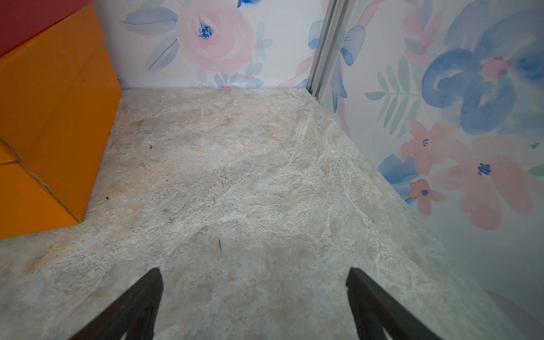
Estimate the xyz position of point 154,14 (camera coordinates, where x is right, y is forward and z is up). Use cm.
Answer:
(-17.7, 32.1, 24.6)

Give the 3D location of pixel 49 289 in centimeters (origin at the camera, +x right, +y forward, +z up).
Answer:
(-15.9, 14.4, -8.4)

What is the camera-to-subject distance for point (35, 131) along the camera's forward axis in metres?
0.141

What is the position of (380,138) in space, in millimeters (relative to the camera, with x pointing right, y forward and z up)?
(210, 332, 51)

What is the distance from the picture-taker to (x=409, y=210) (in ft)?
0.766

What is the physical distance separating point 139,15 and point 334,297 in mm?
459

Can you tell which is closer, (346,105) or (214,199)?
(214,199)

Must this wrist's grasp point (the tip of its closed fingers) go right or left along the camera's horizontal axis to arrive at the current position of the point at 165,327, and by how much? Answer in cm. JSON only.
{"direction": "left", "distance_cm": 6.8}

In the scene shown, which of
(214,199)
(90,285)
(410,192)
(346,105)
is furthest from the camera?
(346,105)

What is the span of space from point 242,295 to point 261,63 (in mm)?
407

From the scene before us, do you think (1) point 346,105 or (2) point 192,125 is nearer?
(2) point 192,125

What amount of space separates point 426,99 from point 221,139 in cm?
28.9

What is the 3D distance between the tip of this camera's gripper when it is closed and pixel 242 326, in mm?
75

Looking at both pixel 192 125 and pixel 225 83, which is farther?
pixel 225 83

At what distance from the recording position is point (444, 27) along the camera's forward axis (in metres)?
0.229

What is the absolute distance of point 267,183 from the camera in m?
0.238

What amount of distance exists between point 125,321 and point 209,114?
0.962 ft

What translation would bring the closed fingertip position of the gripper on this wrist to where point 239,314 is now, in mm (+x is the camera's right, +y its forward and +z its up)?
(-16, 51, -53)

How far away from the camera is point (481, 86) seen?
0.204 m

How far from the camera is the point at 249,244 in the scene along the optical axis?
7.25 inches

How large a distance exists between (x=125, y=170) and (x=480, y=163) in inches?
16.03

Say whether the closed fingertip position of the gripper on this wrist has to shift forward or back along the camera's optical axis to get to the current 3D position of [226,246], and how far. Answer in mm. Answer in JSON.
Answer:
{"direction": "forward", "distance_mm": 85}

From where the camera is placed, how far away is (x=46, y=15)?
17.0 cm

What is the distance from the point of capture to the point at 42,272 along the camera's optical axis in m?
0.151

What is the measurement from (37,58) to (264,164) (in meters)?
0.227

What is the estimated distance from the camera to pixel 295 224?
204 millimetres

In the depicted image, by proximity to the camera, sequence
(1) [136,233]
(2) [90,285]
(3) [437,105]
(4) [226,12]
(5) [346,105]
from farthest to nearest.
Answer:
(5) [346,105] > (4) [226,12] > (3) [437,105] > (1) [136,233] > (2) [90,285]
